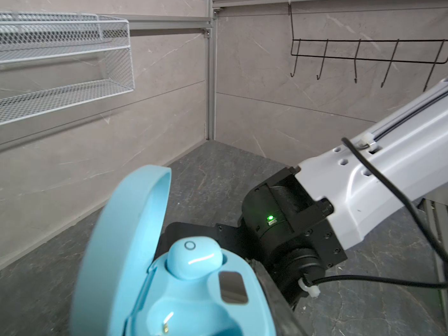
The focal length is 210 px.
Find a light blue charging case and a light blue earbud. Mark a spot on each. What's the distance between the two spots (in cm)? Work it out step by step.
Light blue charging case: at (172, 316), depth ~ 6.2 cm
Light blue earbud: at (194, 255), depth ~ 7.9 cm
Offset in the image plane ~ 1.1 cm
Depth offset = 7.9 - 6.2 = 1.7 cm
Straight-line distance = sqrt(offset in the image plane**2 + depth offset**2) = sqrt(1.1**2 + 1.7**2) = 2.0 cm
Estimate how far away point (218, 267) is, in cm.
7.8
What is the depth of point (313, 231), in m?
0.155
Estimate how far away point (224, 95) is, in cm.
87.5
